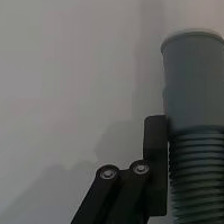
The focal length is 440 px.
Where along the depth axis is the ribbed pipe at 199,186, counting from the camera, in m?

0.154 m.

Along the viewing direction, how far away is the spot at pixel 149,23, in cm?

19.7 cm.

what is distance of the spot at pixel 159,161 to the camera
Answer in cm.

15.3 cm.

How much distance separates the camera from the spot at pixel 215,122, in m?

0.160 m.

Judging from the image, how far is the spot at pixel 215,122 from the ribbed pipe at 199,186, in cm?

2.4 cm.

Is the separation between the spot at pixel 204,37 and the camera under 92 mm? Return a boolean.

False

